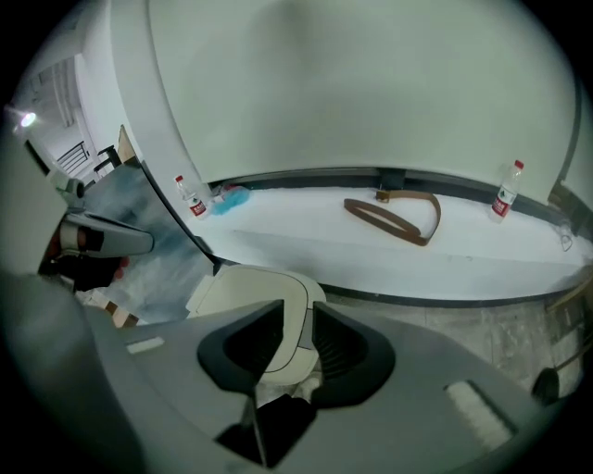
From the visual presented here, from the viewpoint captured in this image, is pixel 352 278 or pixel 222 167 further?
pixel 222 167

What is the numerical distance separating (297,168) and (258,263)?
1.478ft

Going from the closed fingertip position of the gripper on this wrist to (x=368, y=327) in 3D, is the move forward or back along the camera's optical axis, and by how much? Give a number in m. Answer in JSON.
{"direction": "back", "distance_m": 0.043}

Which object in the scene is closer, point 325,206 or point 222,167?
point 325,206

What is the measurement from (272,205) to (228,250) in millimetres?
338

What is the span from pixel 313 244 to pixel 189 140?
0.754 meters

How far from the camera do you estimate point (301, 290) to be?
0.258 meters

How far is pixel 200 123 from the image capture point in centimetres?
42.5

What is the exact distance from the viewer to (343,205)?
1.476 ft

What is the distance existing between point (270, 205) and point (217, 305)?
40.1 centimetres

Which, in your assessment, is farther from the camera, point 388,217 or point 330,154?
point 330,154

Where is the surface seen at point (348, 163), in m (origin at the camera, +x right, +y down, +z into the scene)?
(0.159, -0.216, 0.390)

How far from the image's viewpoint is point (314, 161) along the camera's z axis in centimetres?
42.4

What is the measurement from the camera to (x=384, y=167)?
358 millimetres

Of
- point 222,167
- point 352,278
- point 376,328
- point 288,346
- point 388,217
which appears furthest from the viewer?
point 222,167

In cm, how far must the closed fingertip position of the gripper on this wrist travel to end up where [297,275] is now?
18.2

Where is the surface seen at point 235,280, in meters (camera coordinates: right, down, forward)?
(-0.145, 0.112, 0.304)

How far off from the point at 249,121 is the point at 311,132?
0.722ft

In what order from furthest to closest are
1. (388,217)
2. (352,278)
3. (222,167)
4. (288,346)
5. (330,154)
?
(222,167) → (352,278) → (330,154) → (388,217) → (288,346)

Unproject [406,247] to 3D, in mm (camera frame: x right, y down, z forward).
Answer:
(263, 34, 286)

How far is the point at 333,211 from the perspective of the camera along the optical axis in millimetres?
439

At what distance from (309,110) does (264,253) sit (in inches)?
19.80

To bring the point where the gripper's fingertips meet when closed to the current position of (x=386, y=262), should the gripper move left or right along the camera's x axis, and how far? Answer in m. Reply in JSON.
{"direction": "right", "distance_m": 0.250}

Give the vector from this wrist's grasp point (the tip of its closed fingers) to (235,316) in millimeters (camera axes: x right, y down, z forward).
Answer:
(-30, -3, -34)

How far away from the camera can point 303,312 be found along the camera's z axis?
0.225 meters

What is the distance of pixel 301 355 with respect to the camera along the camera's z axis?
0.584 ft

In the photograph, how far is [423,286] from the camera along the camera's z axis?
0.351 meters
